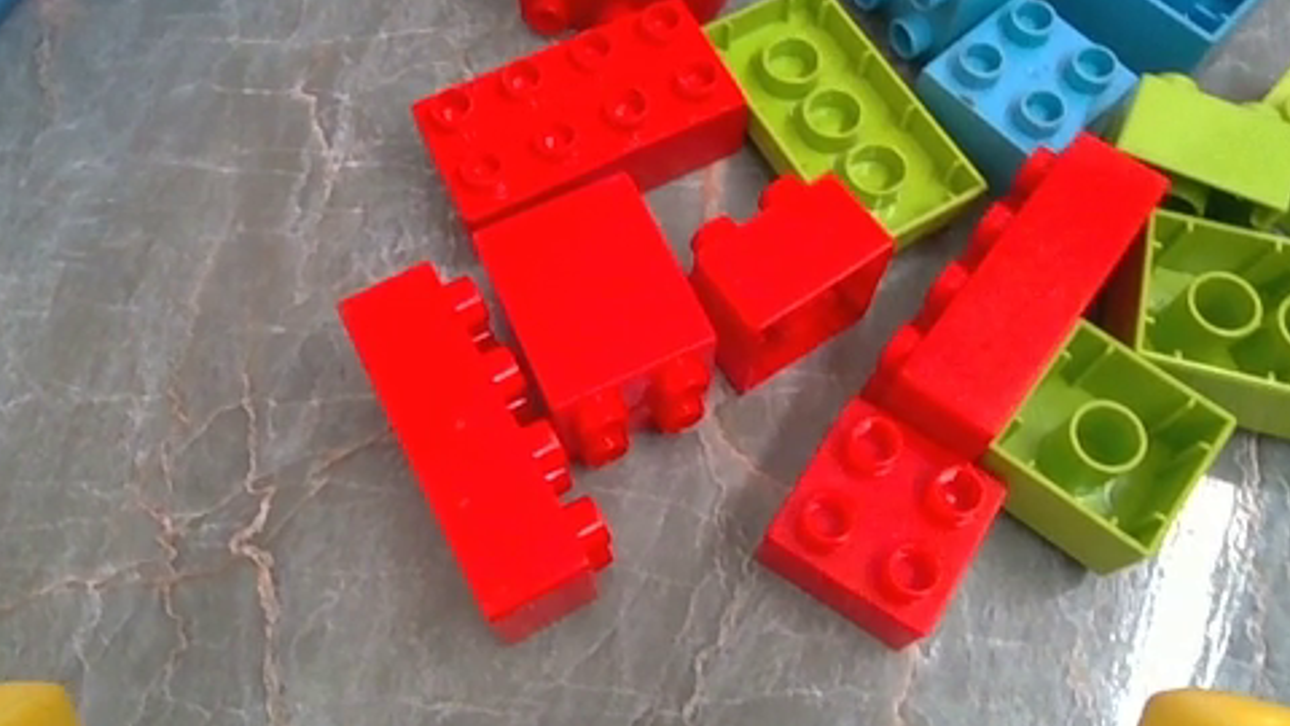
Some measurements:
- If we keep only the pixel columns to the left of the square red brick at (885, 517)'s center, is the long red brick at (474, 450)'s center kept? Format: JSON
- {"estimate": "yes"}
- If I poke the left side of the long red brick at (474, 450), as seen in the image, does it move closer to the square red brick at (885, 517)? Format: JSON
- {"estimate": "yes"}
